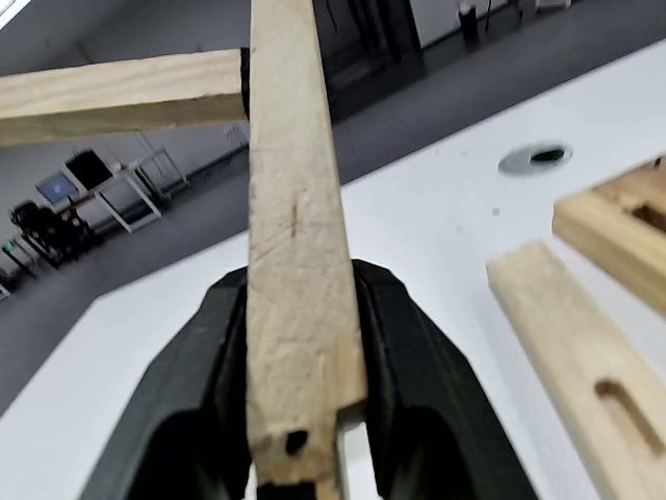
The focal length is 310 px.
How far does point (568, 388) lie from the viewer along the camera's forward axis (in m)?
0.14

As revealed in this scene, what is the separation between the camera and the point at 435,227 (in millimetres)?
320

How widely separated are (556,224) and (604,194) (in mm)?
33

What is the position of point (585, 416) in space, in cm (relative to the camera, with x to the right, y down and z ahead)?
(10.9, 6.5, 13.3)

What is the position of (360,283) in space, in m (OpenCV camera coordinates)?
(0.007, 0.005, 0.072)

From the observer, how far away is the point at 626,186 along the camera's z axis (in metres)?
0.22

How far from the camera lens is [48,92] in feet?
0.39

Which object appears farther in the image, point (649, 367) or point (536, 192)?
point (536, 192)

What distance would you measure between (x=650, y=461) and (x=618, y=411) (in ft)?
0.07

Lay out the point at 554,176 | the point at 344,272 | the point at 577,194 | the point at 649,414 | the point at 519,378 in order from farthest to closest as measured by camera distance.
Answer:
the point at 554,176, the point at 577,194, the point at 519,378, the point at 649,414, the point at 344,272

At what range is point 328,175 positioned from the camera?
0.266 feet

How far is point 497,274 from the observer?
0.692 ft

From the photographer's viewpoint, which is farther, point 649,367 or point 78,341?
point 78,341

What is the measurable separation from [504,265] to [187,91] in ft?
0.68

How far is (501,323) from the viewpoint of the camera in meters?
0.20

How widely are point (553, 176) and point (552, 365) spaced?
223 millimetres

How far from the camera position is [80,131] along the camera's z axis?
0.12m

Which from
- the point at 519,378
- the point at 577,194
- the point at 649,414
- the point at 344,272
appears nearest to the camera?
the point at 344,272

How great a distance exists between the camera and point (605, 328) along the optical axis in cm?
15.7

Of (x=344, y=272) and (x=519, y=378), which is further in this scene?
(x=519, y=378)

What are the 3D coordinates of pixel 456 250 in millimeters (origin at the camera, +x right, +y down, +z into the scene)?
(114, -10, 280)

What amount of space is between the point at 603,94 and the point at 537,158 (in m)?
0.14

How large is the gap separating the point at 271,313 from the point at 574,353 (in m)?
0.16
